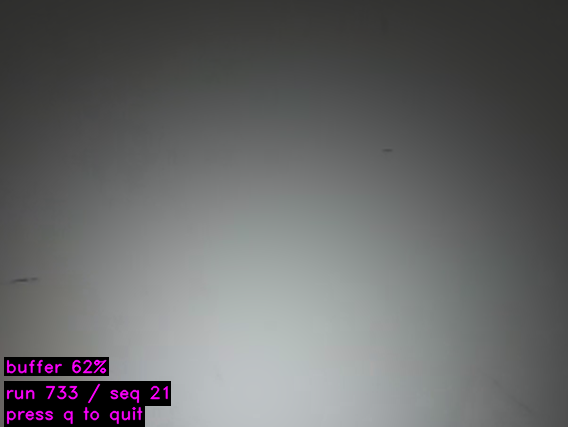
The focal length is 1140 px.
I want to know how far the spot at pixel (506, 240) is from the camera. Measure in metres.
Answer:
0.393
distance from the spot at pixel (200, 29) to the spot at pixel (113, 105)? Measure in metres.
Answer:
0.072
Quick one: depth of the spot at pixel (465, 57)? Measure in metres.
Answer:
0.496
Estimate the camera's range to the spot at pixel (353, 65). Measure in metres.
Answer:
0.490
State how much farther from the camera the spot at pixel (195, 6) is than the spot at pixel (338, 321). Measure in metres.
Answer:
0.177
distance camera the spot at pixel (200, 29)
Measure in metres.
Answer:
0.516
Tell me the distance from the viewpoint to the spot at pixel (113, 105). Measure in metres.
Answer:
0.464
